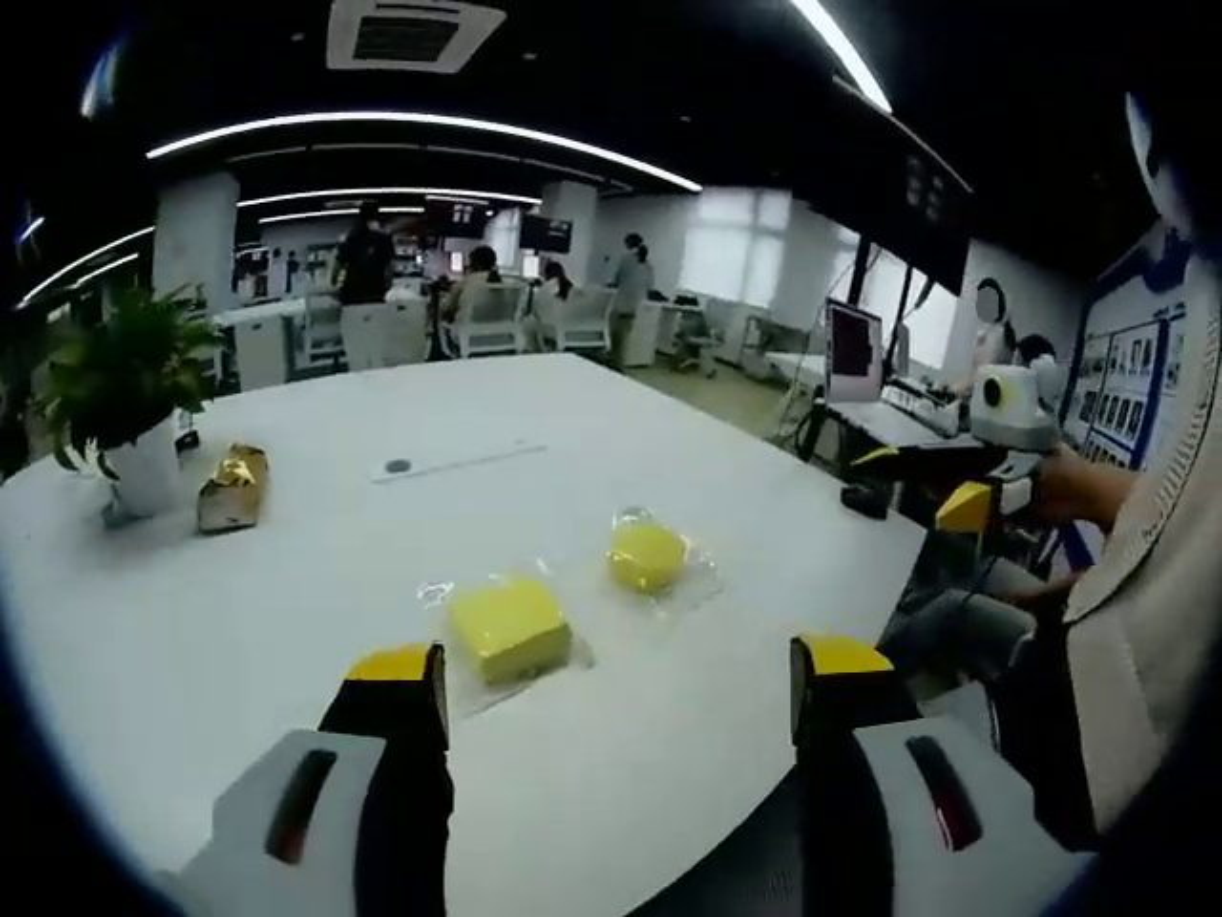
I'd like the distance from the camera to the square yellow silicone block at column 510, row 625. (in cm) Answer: 29.3 centimeters
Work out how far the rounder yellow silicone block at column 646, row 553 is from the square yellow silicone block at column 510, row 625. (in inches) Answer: 6.5 inches
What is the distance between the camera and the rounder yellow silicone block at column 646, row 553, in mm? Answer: 407 millimeters
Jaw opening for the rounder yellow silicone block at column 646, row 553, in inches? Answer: 2.9 inches
